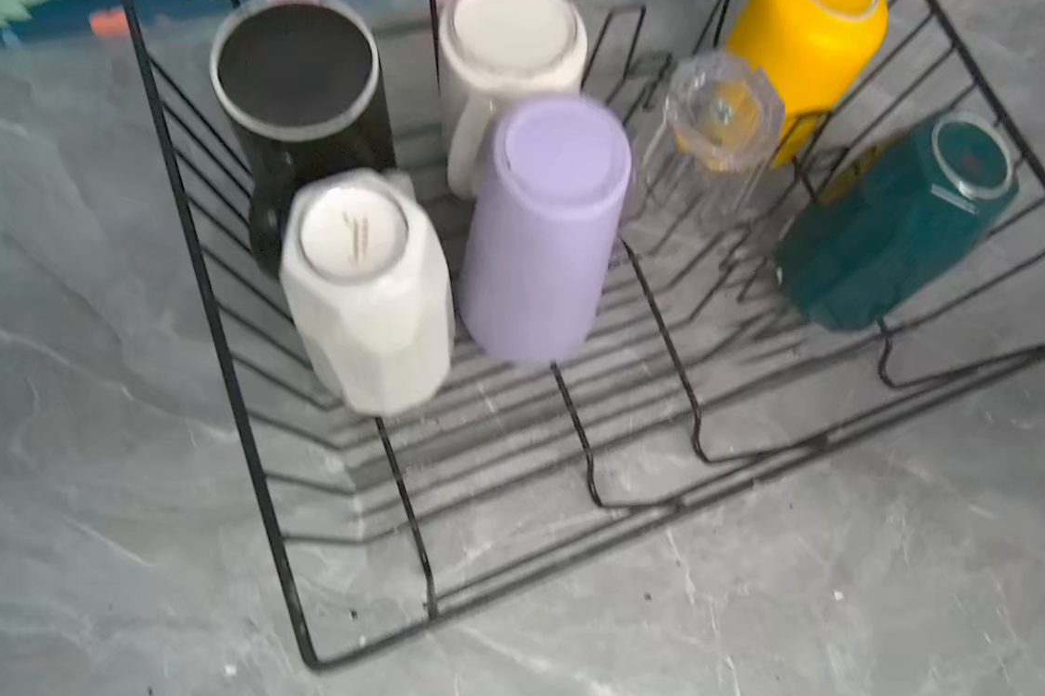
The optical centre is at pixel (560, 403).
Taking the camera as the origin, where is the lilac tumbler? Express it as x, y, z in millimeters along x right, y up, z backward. (6, 71, -267)
